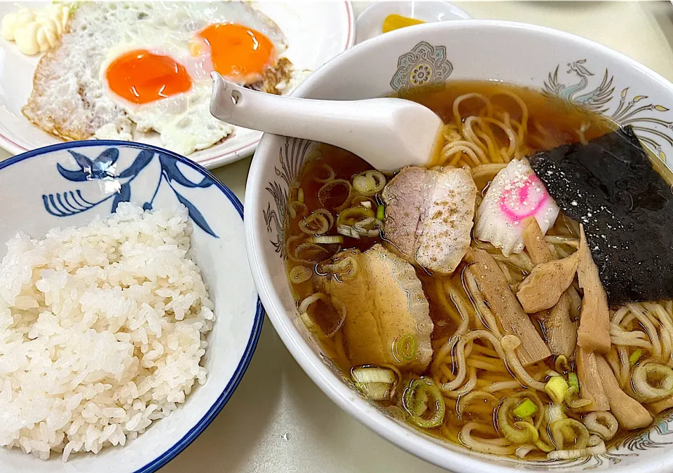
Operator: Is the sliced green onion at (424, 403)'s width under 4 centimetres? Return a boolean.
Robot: True
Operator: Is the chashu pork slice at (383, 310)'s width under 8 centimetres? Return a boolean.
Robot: True
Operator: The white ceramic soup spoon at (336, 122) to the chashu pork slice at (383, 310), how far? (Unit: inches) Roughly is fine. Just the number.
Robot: 3
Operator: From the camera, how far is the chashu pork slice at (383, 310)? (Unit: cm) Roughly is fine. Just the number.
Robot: 29
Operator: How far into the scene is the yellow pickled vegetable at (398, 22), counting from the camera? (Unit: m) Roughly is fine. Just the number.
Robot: 0.45
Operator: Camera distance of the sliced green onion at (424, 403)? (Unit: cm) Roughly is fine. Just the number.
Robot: 28
